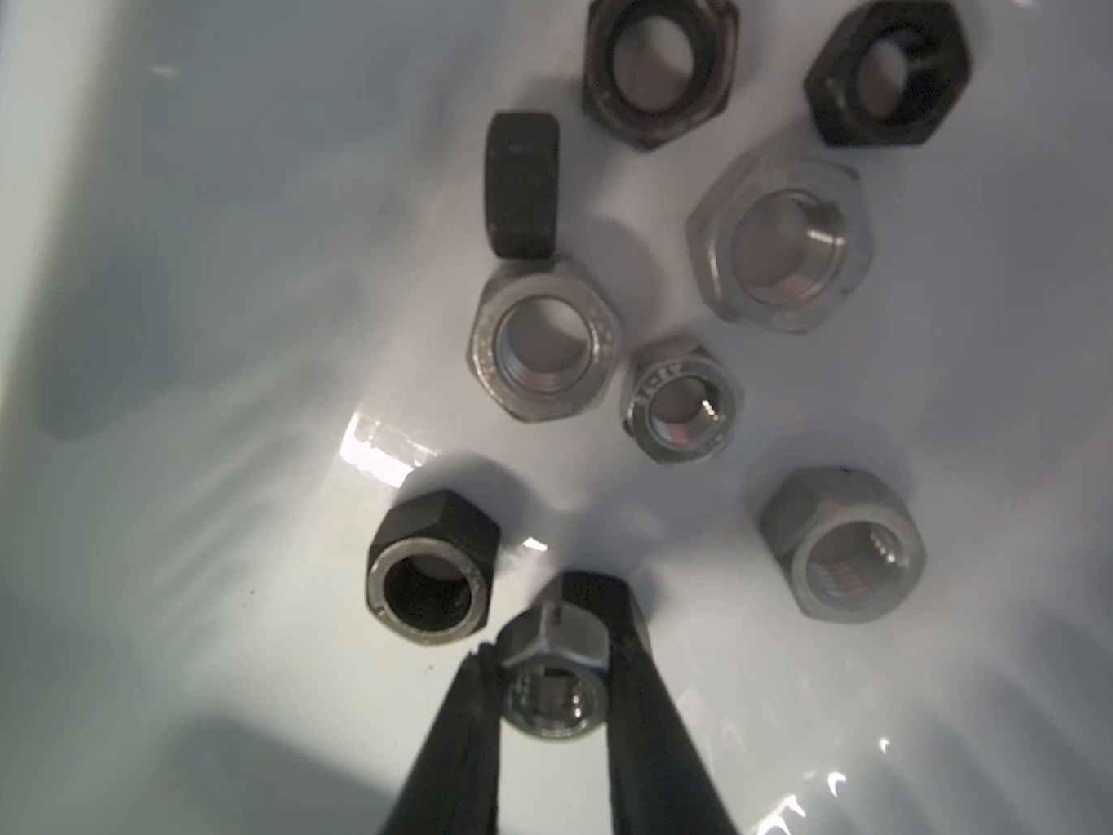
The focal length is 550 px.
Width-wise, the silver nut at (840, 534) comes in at 2.3 cm.
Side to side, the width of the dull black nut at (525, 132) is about 1.1 cm.
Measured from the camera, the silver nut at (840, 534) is 10.5 cm away.
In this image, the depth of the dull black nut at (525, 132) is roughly 7.7 cm.
